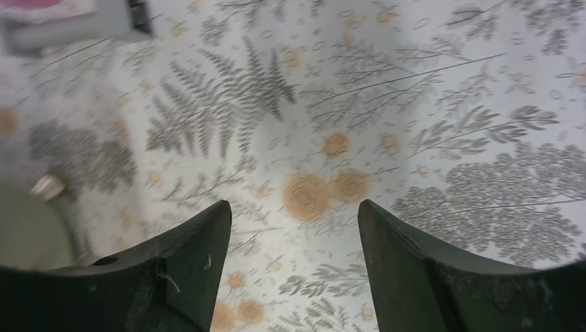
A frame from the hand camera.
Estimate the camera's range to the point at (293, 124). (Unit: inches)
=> 10.3
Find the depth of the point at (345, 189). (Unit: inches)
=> 10.5
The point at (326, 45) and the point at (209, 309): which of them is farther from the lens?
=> point at (326, 45)
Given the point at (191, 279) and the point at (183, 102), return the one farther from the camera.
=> point at (183, 102)
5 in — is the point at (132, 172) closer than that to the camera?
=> No.
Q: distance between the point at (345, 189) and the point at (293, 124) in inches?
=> 2.9
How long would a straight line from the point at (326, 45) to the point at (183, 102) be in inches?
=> 5.5
